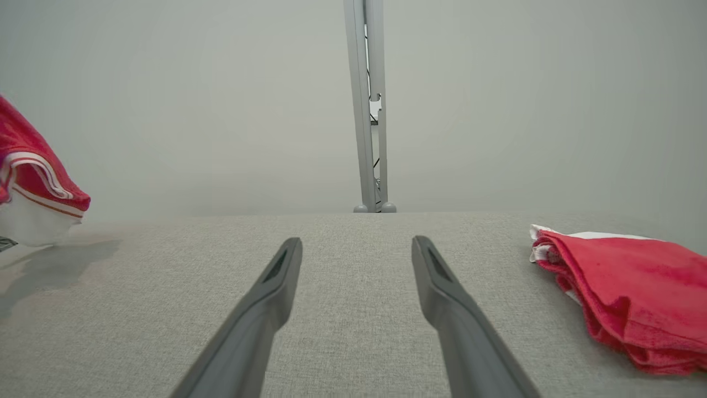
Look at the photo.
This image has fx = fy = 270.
> Depth estimate for the point at (274, 385), please.
~18 cm
> Distance of the point at (621, 122) from the lens?
~55 cm
> Which is farther away in this picture, the point at (401, 216) or the point at (554, 331)?
the point at (401, 216)
> Determine the distance from the point at (89, 156) to the point at (274, 385).
~94 cm
> which one is more distant the point at (259, 134) or the point at (202, 317)
the point at (259, 134)
> What's the distance to the point at (89, 156) from the camera position?
~75 cm
